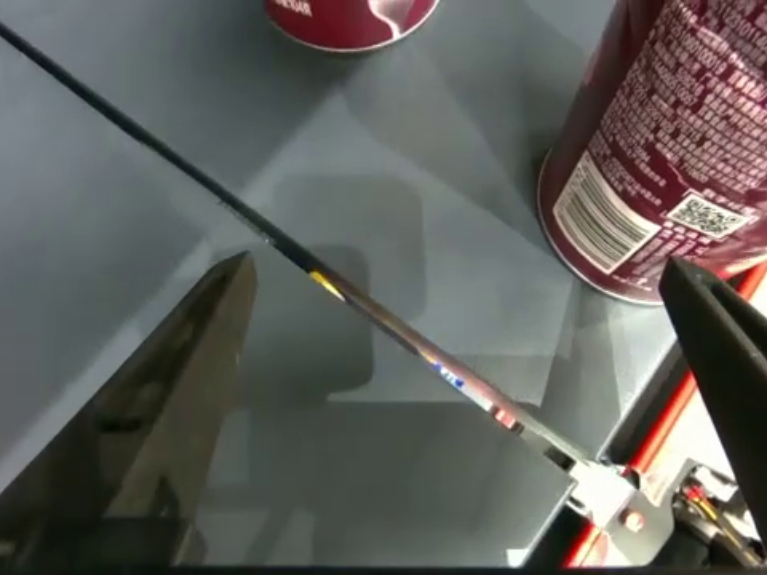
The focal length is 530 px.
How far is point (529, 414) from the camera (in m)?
0.153
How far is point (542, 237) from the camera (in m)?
0.168
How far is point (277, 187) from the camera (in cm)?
17.4
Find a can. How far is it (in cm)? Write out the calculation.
Pixel: (336, 24)
Edge pixels: (278, 26), (417, 26)
Span in the image = 417 - 278 = 139 px
Real span: about 4.7 cm
Depth = focal length * real span / span in the image = 530 * 4.7 / 139 = 17.9 cm
